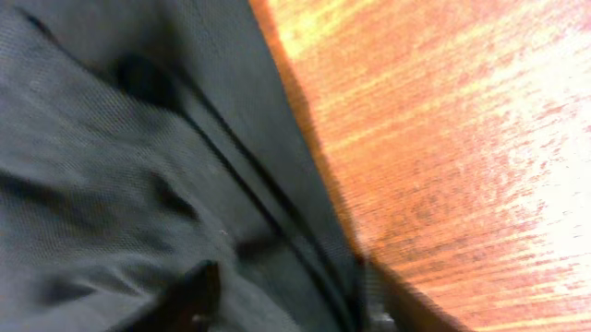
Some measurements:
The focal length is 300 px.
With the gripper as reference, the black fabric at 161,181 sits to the left.
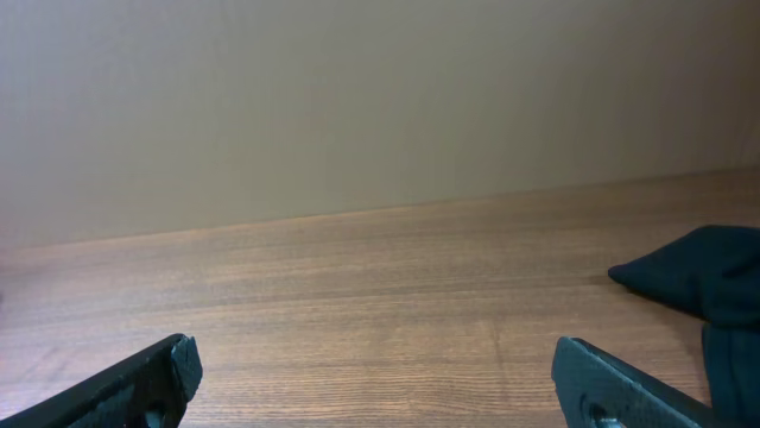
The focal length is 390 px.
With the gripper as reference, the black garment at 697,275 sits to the right.
